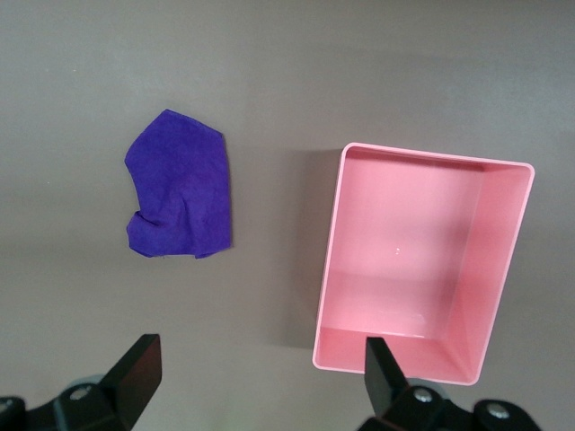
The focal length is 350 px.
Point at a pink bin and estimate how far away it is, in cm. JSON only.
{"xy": [426, 224], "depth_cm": 54.8}
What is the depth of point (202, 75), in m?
0.51
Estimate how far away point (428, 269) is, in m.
0.56
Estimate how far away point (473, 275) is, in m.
0.53
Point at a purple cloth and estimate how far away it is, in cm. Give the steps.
Position in the image: (176, 162)
Edges: (175, 112), (179, 254)
Span in the image = sqrt((179 - 175)**2 + (254 - 112)**2) = 142 px
Physical span ~ 22.0 cm
Distance = focal length * physical span / span in the image = 350 * 22.0 / 142 = 54.2 cm
